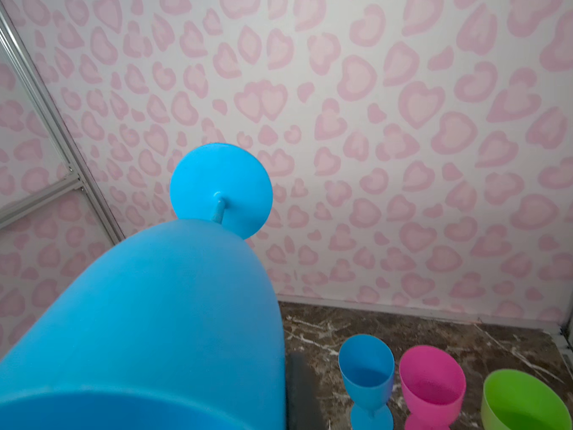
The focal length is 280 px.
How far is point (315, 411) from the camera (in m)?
0.070
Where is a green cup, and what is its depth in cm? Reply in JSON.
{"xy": [526, 414], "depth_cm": 38.1}
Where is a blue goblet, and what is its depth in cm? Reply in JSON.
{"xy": [365, 355], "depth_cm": 47.9}
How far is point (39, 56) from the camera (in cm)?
70.4
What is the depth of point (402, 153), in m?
0.548
